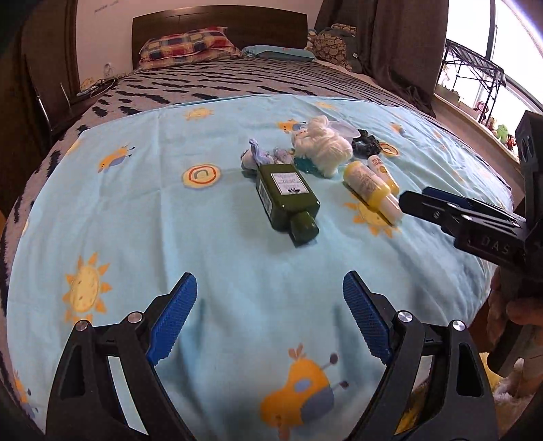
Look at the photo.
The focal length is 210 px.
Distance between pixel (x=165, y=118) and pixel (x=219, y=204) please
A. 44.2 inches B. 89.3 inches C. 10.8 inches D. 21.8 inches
C.
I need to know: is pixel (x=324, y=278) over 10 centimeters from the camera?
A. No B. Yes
B.
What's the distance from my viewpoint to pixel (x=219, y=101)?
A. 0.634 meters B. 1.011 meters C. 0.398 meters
C.
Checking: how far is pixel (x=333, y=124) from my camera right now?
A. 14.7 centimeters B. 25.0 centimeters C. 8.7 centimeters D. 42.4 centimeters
B.
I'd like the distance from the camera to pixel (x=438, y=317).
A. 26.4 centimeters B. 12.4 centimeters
B.
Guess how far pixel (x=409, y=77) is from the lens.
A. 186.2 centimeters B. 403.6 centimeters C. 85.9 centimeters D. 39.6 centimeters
C.
